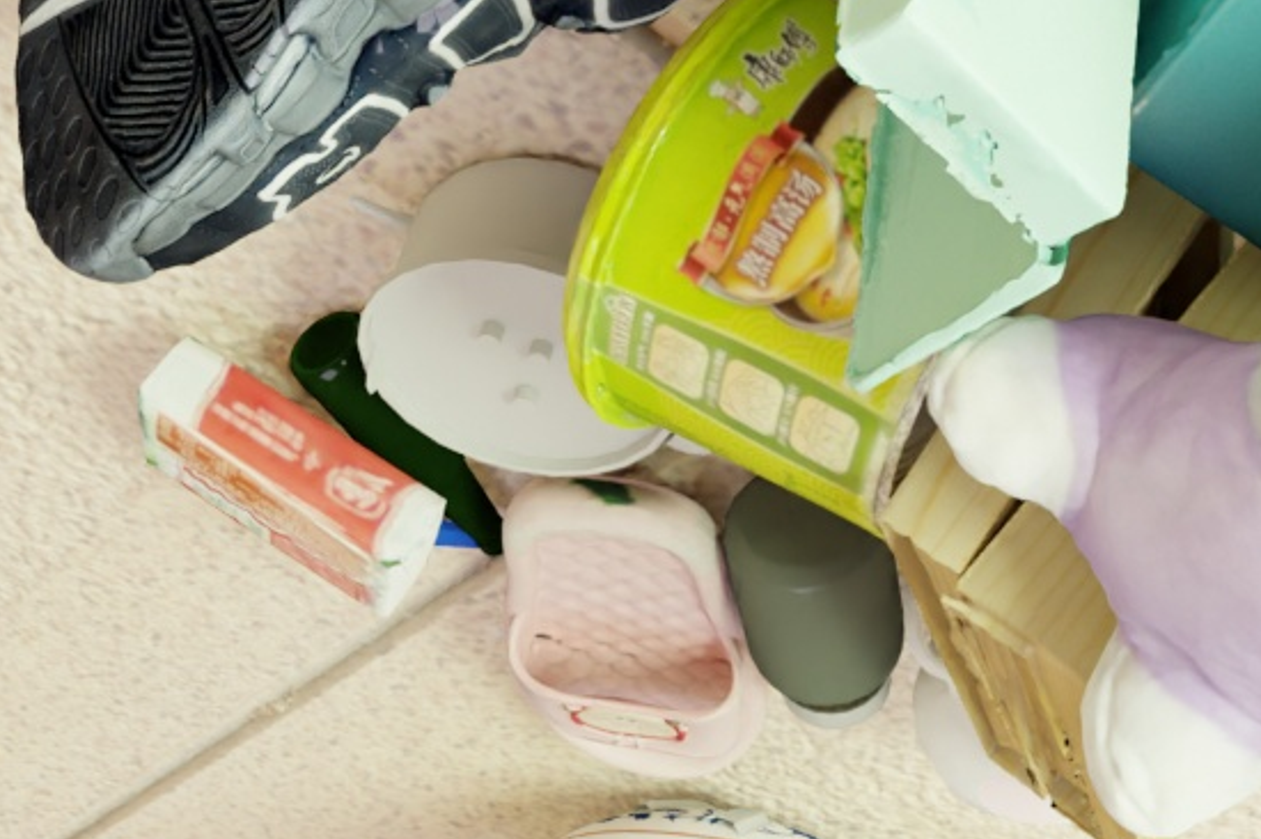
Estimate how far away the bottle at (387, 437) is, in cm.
77.6
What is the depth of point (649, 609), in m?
0.79
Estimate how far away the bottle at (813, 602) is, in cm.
77.4
